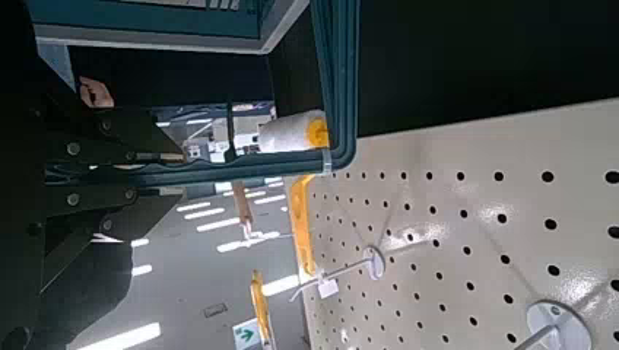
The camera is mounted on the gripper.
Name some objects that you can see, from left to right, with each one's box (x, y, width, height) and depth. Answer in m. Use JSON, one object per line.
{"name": "ceiling light", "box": [197, 217, 42, 15], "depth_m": 3.902}
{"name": "yellow plastic handle", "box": [251, 270, 21, 71], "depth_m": 0.447}
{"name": "white paint roller", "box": [258, 109, 70, 44], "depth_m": 0.271}
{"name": "metal pegboard hook", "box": [289, 245, 96, 57], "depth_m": 0.339}
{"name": "white perforated pegboard", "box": [304, 101, 315, 249], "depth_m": 0.229}

